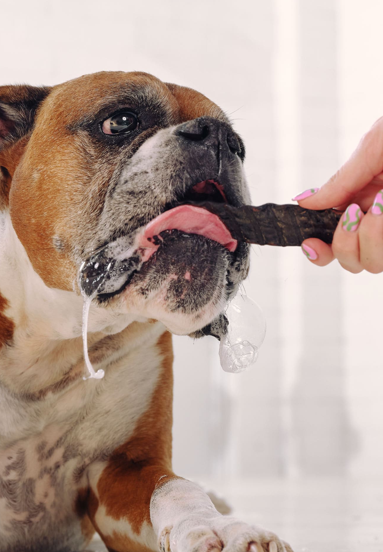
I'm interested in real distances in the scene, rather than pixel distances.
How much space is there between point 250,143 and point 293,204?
21.0ft

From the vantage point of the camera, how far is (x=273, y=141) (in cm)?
809

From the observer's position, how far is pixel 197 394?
7680 millimetres

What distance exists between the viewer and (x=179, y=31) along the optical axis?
784 centimetres

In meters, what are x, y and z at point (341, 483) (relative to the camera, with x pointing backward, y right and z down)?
(-5.90, 0.85, 1.18)

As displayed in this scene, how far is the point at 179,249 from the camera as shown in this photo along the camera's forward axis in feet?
5.08

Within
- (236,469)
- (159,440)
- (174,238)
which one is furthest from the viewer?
(236,469)

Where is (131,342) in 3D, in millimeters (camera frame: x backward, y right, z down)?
(-1794, -104, 115)

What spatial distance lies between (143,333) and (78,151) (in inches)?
13.4

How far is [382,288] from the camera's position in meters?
7.57

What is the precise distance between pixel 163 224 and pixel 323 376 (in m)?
6.42

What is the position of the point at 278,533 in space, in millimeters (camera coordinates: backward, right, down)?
(-2315, 196, 574)

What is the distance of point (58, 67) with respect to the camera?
741 centimetres

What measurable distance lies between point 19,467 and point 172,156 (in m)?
0.59

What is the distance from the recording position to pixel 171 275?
1.54 metres

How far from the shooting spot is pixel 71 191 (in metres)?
1.66

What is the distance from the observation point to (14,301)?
170 cm

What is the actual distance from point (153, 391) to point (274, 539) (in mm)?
566

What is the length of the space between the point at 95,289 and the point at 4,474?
405 mm

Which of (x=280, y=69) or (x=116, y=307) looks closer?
(x=116, y=307)

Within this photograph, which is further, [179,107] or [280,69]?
[280,69]

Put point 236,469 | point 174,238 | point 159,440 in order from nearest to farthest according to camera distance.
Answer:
1. point 174,238
2. point 159,440
3. point 236,469

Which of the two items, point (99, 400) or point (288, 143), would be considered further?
point (288, 143)
